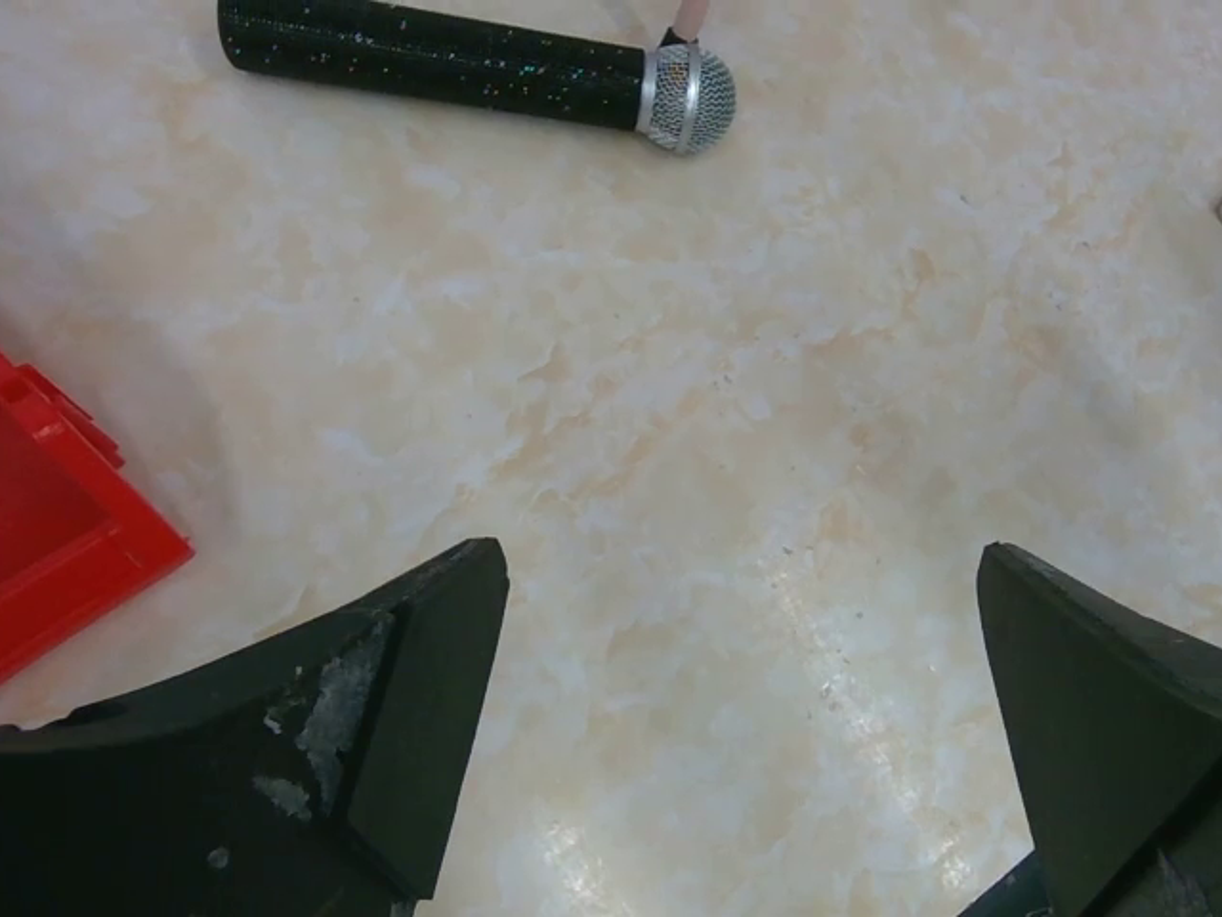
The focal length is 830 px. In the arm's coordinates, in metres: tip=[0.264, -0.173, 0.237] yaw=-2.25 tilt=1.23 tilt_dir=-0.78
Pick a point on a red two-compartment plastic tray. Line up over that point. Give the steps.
Red two-compartment plastic tray: at (62, 572)
Where the gripper would land: (600, 674)
Gap right in the picture: about -0.184 m
Gap up in the picture: about 0.022 m
Picture right, in the arm's axes = (cos(yaw), sin(yaw)) = (cos(-2.25), sin(-2.25)) = (-0.628, -0.778)
Picture up, in the arm's axes = (-sin(yaw), cos(yaw)) = (0.778, -0.628)
Move = gap right * picture right + gap up * picture up = -0.184 * (-0.628, -0.778) + 0.022 * (0.778, -0.628) = (0.133, 0.129) m
Target = tip + move = (0.264, -0.173) + (0.133, 0.129) = (0.397, -0.044) m
Length of the move = sqrt(0.133^2 + 0.129^2) = 0.185 m
Already lined up (within 0.02 m)? 0.185 >= 0.02, so no
